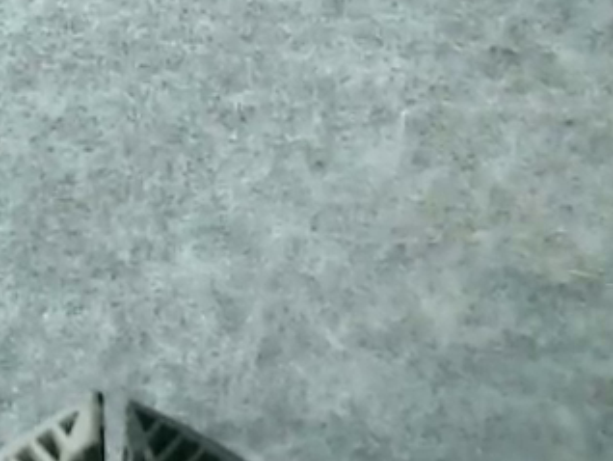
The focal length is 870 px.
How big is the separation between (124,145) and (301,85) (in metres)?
0.046

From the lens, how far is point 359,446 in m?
0.175

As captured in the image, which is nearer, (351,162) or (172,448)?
(172,448)

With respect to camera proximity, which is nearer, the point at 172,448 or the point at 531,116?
the point at 172,448

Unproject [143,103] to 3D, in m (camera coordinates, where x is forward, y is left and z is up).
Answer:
(0.210, 0.040, 0.031)

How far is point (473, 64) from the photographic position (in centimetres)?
22.3

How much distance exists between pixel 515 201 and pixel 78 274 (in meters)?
0.100

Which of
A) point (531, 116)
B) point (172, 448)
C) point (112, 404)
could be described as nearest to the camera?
point (172, 448)

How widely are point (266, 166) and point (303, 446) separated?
0.067 meters

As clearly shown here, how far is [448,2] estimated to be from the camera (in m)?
0.232

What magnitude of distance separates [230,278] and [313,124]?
0.045 metres

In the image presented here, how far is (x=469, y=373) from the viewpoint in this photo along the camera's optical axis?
0.606 ft

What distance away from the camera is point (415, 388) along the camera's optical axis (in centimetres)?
18.2

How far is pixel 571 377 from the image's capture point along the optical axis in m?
0.186

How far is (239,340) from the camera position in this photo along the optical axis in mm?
183

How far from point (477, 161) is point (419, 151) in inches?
0.52

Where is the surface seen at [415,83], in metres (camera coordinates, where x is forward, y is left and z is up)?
(0.219, -0.026, 0.035)

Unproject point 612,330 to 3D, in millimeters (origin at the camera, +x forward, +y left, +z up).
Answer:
(192, -64, -21)

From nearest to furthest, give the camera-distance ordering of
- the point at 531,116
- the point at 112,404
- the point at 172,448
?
1. the point at 172,448
2. the point at 112,404
3. the point at 531,116

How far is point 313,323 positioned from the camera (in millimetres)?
187

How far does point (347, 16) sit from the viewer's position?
0.227 m
